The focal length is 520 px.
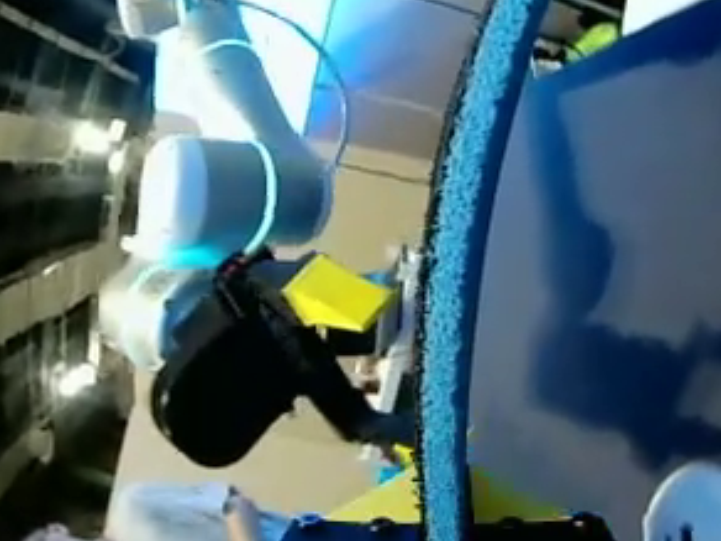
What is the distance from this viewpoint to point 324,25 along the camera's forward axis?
1.729 metres

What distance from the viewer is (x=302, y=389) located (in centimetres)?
30.2

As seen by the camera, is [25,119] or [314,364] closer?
[314,364]

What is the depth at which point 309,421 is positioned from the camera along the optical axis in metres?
2.621

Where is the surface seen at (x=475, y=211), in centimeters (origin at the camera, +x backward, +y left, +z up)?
(-6.8, -1.5, 0.8)

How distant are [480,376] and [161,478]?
2228mm

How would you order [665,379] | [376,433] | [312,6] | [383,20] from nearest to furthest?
[376,433], [665,379], [312,6], [383,20]

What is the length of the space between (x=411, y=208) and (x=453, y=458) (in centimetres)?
231.5

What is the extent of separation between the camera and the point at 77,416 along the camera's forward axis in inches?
206.48

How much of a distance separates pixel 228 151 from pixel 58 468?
5.913m

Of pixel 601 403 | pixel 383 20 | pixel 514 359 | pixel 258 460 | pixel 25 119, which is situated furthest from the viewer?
pixel 25 119

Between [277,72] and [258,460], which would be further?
[258,460]

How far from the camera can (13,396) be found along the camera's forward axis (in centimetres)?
424.9

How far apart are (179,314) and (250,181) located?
13.1cm

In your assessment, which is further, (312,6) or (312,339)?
(312,6)

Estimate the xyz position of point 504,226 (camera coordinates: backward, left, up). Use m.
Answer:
(-0.816, -0.231, 0.072)

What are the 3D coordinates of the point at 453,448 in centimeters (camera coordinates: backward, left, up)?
(-7.3, -1.3, -2.6)

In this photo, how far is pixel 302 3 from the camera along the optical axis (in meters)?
1.668

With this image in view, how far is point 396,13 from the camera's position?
6.576ft

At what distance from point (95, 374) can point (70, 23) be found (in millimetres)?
3743

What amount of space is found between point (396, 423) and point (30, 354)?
215.26 inches

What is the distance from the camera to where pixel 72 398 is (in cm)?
527.7

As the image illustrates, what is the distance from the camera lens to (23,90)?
3.744 metres
